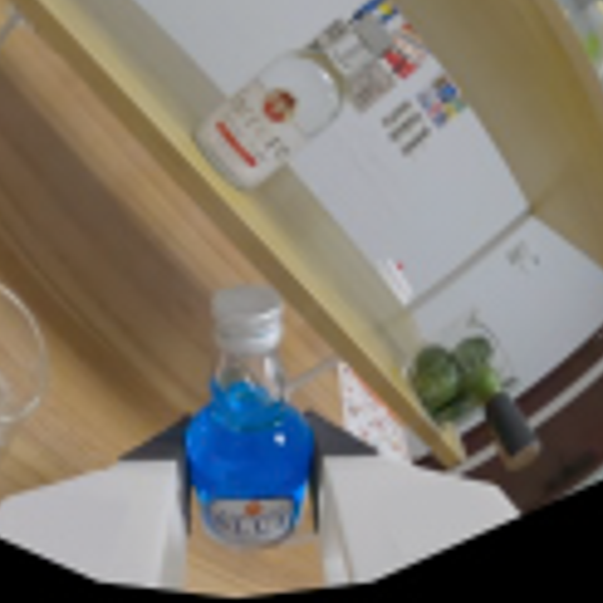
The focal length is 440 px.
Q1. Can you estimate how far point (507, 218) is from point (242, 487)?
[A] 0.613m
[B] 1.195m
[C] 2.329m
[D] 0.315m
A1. C

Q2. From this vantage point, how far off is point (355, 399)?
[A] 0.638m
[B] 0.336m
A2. A

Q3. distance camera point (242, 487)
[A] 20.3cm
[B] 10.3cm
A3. B

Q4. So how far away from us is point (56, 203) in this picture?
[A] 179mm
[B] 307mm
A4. B

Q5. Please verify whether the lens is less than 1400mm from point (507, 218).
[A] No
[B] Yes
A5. A

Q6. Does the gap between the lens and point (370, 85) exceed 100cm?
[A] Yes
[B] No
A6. A

